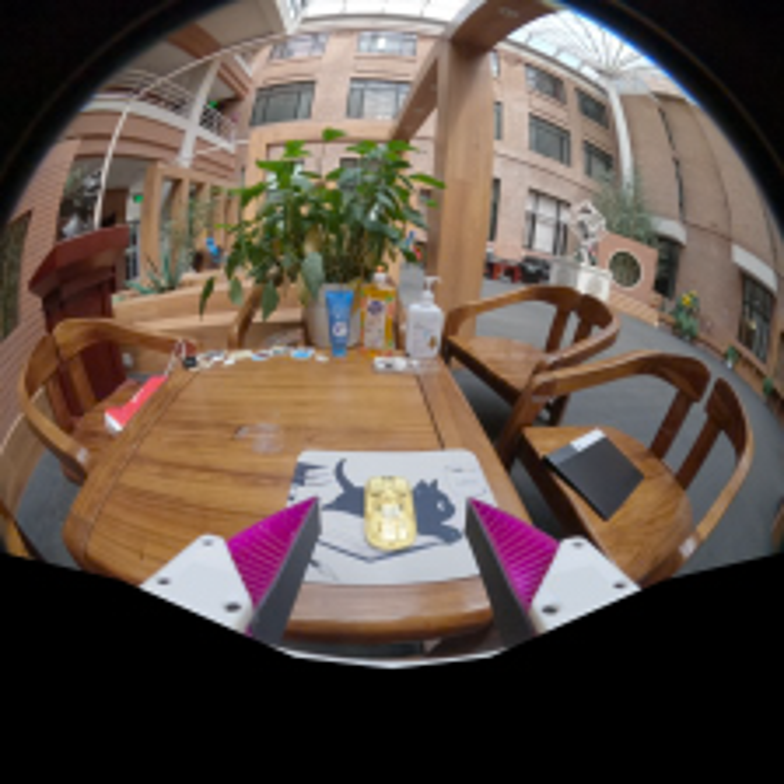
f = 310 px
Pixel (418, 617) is 0 mm above the table.
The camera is 299 mm above the table.
